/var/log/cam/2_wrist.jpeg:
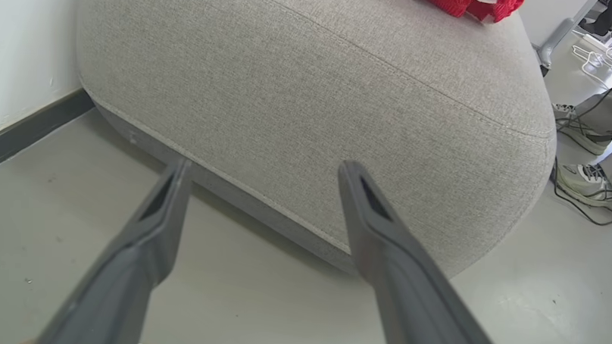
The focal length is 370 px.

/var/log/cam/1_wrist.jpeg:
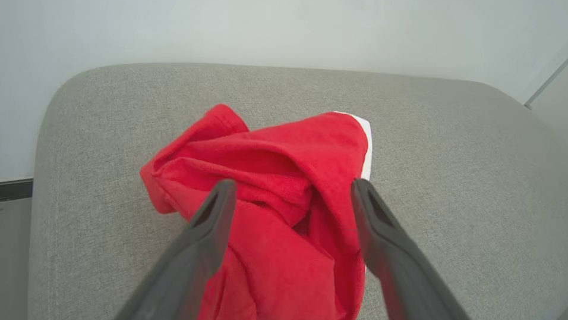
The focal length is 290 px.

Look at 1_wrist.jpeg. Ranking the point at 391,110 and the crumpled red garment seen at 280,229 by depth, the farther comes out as the point at 391,110.
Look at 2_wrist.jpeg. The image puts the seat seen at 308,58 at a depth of 35 centimetres.
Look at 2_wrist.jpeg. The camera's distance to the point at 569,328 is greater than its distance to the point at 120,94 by 27 centimetres.
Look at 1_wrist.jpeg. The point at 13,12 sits 39 centimetres from the camera.
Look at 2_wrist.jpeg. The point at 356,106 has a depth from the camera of 35 centimetres.
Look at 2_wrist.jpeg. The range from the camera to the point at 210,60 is 36 centimetres.
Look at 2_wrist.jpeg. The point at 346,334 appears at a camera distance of 50 centimetres.
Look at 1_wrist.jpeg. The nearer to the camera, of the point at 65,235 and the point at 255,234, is the point at 255,234.
